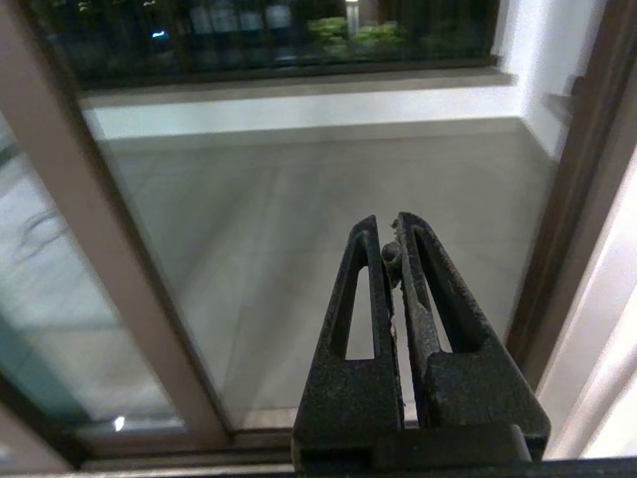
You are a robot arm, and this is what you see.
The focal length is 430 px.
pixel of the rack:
not found
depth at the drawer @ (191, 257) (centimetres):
not visible
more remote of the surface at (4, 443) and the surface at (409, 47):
surface at (409, 47)
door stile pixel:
(63, 200)
